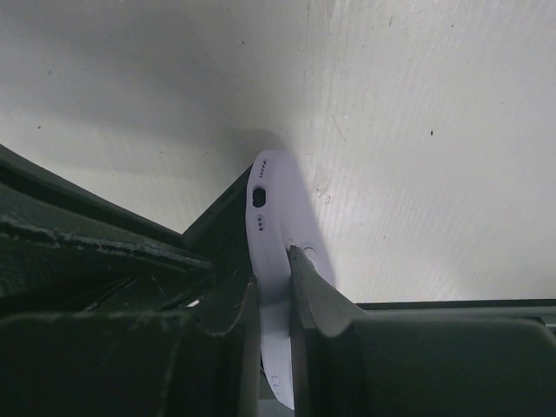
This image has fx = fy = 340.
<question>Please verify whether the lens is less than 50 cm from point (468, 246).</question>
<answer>Yes.</answer>
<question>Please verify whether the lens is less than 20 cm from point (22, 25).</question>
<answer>Yes.</answer>
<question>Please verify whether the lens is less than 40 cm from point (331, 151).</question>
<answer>Yes.</answer>
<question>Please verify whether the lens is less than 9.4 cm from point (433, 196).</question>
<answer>No.</answer>
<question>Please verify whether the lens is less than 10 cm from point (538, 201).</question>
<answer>No.</answer>
